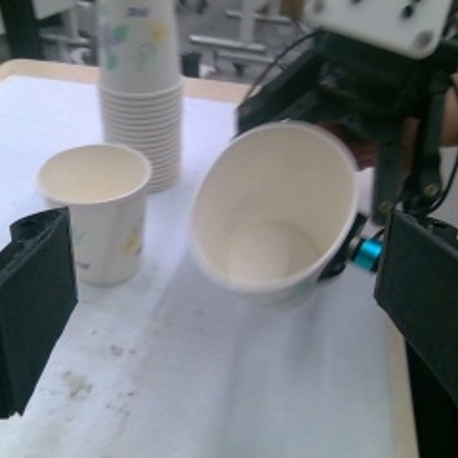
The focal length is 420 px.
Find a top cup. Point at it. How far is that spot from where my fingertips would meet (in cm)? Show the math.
Where the fingertips would meet: at (224, 256), depth ≈ 11.4 cm
Top cup: at (140, 56), depth ≈ 30.9 cm
Forward = object depth - fingertip depth = 30.9 - 11.4 = 19.5 cm
Right of the fingertips ≈ -4.6 cm
Down from the fingertips ≈ -13.6 cm
Straight-line distance = √(forward² + right² + down²) = √(19.5² + (-4.6)² + (-13.6)²) = 24.2 cm
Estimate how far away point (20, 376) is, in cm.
7.5
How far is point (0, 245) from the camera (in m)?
0.330
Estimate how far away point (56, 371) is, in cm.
24.8
